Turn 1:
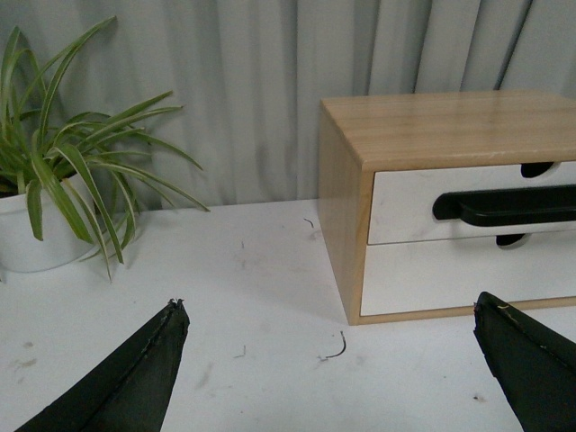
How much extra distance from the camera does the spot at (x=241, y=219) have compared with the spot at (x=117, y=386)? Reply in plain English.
It's 58.6 cm farther away.
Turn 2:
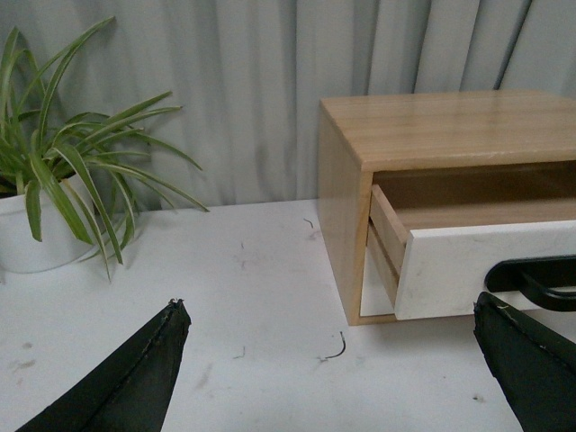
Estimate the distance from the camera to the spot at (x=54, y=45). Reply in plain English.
Somewhere near 52.3 cm.
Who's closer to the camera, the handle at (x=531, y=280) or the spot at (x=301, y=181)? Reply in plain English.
The handle at (x=531, y=280) sits closer.
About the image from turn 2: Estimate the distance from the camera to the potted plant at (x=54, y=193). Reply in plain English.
44.7 cm.
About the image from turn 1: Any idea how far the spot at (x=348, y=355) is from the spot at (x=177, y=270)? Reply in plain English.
27.7 cm
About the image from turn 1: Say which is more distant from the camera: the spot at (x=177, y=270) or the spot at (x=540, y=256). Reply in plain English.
The spot at (x=177, y=270), by depth.
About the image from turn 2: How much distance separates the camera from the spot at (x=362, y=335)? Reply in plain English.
The spot at (x=362, y=335) sits about 41.3 cm away.
